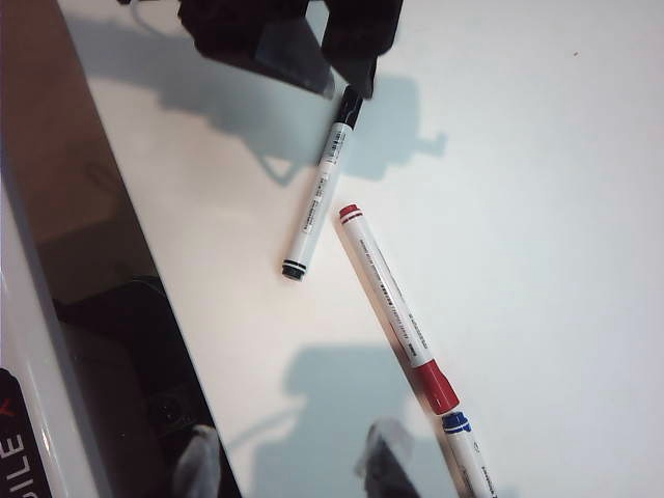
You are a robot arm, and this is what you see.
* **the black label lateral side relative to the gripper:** left
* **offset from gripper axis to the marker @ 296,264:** left by 0.9 inches and down by 3.4 inches
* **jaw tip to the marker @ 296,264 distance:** 8.4 inches
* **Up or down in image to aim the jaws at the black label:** down
